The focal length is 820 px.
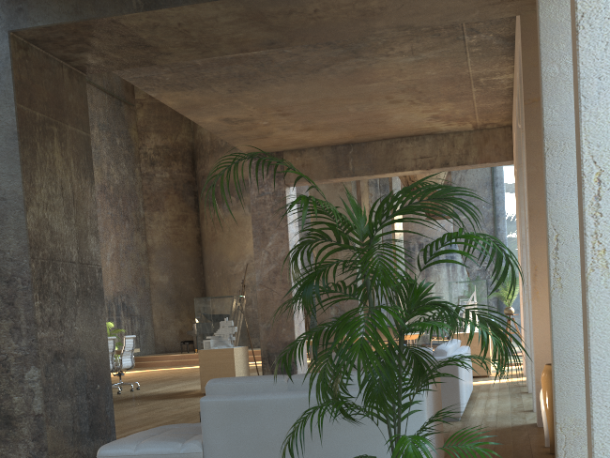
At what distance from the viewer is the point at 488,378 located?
1255 cm

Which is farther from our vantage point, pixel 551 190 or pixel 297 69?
pixel 297 69

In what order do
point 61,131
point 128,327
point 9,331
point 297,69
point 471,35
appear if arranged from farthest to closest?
point 128,327
point 297,69
point 471,35
point 61,131
point 9,331

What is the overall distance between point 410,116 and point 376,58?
2777 mm

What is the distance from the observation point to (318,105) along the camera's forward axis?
11.3 metres

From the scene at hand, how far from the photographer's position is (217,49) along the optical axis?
705cm

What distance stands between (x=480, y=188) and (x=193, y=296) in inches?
526

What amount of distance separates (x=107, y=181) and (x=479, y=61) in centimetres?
1890

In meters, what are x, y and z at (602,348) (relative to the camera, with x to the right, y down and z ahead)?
(0.85, 0.34, 2.31)

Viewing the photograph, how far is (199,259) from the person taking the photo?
98.9ft

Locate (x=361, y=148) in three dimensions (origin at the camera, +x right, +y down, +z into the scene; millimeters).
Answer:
(911, -1246, 13624)

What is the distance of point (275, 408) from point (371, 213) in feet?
5.14

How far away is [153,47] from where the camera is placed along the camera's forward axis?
6.92m

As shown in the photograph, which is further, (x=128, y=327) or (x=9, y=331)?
(x=128, y=327)

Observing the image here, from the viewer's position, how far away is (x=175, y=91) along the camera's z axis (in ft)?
33.7

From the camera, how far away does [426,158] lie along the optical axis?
13.4m

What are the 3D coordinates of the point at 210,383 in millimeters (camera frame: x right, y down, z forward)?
(-576, 930, 4959)

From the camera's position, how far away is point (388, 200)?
394 centimetres

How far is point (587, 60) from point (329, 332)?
4.94 feet

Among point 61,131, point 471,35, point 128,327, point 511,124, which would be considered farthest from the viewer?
point 128,327

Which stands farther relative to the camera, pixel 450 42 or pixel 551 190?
pixel 450 42

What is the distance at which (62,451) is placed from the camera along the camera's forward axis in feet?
20.6

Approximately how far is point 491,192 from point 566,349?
15.6 metres
